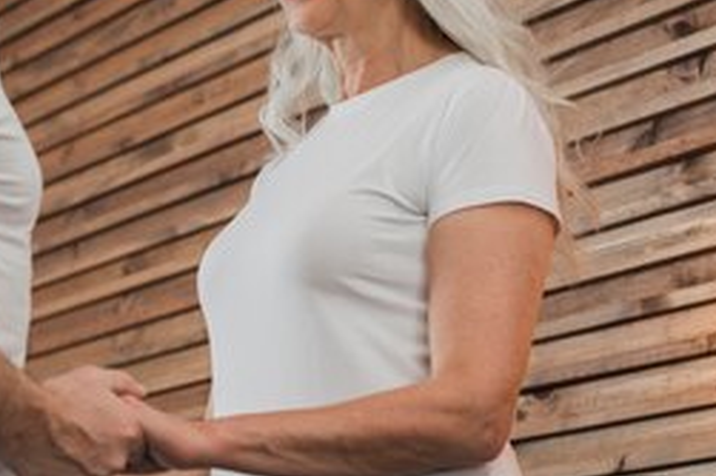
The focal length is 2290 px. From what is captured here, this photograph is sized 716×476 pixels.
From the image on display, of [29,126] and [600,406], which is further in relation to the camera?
[29,126]

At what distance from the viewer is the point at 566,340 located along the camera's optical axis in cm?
296

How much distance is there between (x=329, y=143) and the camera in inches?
77.7

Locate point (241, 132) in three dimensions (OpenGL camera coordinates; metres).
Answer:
(-0.19, 0.17, -3.73)

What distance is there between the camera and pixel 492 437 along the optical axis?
5.77 ft

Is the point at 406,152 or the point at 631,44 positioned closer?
the point at 406,152

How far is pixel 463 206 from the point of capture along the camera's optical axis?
181cm

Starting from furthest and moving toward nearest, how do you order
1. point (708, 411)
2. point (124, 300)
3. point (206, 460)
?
1. point (124, 300)
2. point (708, 411)
3. point (206, 460)

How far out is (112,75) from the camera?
4187 mm

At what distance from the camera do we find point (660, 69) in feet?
9.37

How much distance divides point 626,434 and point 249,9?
124 centimetres

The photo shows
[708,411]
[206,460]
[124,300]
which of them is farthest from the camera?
[124,300]

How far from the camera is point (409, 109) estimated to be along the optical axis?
1.91 meters

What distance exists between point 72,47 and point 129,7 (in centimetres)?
24

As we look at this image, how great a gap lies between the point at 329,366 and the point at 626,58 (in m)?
1.18

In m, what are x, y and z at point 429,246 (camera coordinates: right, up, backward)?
(0.06, -0.01, -1.84)

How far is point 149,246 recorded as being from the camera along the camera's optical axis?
397 centimetres

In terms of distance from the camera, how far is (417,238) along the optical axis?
1.85 metres

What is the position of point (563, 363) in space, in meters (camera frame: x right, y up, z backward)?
(0.26, -0.16, -2.96)

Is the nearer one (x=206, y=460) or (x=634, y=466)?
(x=206, y=460)

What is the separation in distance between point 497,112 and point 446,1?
193mm

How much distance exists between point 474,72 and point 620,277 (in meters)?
1.00

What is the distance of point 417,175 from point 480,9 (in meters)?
0.24
